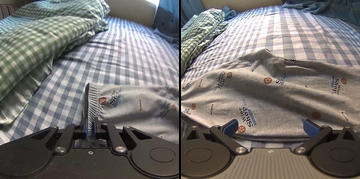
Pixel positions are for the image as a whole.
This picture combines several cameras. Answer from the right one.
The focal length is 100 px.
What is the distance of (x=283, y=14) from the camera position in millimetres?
529

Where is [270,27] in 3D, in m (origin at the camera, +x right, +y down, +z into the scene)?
(-0.001, -0.293, 0.422)

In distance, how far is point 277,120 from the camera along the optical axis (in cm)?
18.6

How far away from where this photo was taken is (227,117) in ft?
0.671

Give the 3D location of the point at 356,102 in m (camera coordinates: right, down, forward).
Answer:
(0.197, 0.025, 0.172)

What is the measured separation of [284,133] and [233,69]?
192mm

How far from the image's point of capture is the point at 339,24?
15.52 inches

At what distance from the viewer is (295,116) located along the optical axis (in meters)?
0.183

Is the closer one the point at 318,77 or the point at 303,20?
the point at 318,77

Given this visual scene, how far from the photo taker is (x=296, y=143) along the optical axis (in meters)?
0.160

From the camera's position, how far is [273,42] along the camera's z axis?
338mm

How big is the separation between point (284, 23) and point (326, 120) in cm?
47.0

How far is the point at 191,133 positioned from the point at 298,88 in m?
0.180

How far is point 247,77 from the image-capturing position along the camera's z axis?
216 mm

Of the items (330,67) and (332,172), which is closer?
(332,172)

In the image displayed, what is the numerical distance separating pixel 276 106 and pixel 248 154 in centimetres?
15.0

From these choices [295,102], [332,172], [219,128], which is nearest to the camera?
[332,172]
